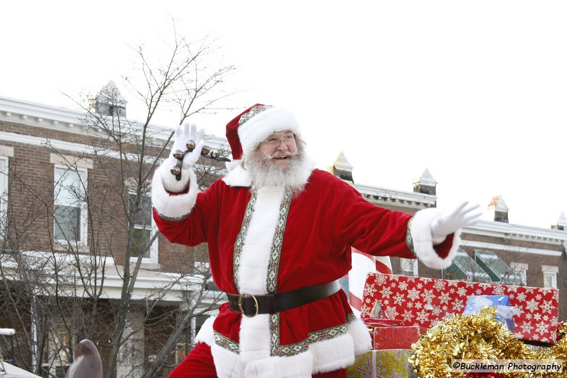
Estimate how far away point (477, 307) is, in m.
4.066
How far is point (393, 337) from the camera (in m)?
4.160
